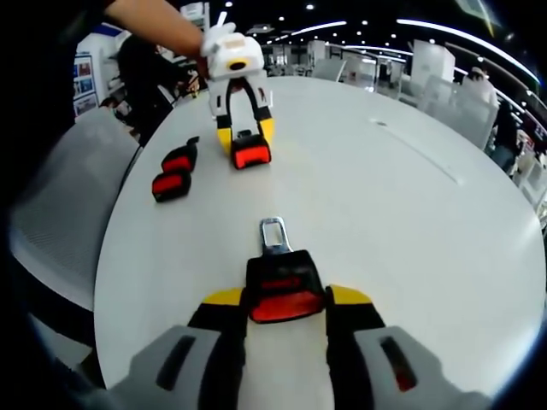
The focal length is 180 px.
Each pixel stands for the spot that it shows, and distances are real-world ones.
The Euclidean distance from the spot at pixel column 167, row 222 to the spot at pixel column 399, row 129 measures 522 mm.
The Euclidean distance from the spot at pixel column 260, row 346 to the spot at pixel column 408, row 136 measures 485 mm.
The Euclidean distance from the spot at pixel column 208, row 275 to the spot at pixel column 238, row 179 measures 131 mm.
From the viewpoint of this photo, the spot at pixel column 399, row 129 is 355 mm away.
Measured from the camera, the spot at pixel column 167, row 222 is 180 mm away.
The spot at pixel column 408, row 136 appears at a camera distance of 329 mm.
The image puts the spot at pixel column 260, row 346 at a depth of 97 mm.
